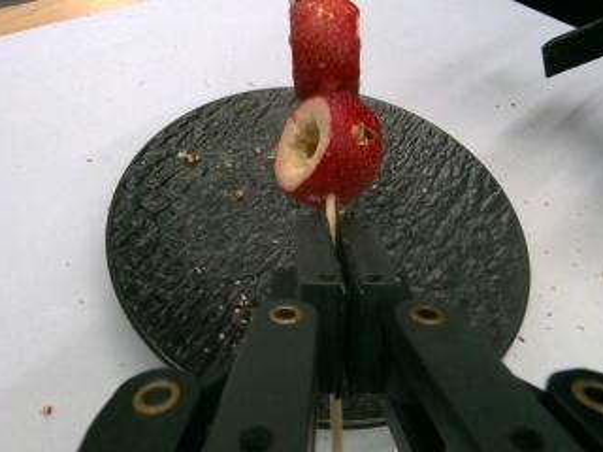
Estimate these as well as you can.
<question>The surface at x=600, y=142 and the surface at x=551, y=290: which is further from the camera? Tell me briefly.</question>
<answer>The surface at x=600, y=142 is farther.</answer>
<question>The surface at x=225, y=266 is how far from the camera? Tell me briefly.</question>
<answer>About 196 mm.</answer>
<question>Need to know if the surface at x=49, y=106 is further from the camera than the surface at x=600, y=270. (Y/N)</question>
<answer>Y</answer>
